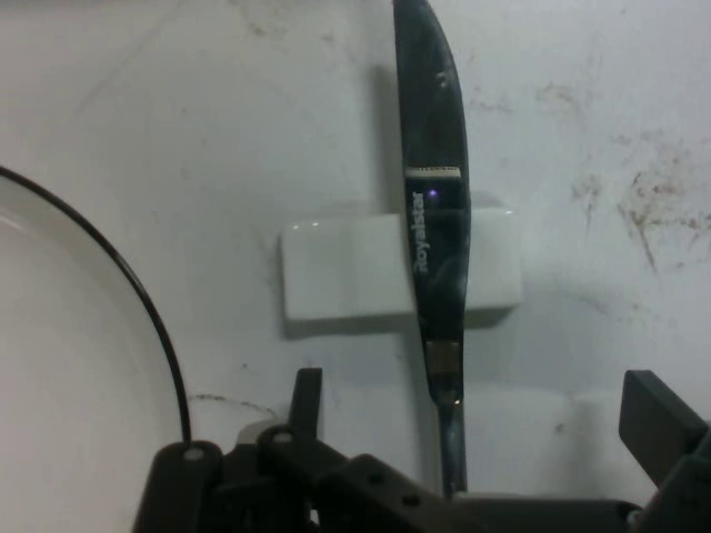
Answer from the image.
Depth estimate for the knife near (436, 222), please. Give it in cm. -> about 18.6cm
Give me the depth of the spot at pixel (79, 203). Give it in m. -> about 0.212m
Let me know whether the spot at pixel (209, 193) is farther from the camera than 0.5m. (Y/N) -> N
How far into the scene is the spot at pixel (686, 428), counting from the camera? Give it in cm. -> about 13.6cm
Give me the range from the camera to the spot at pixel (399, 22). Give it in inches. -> about 7.2in
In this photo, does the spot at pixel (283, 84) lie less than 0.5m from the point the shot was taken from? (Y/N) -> Y
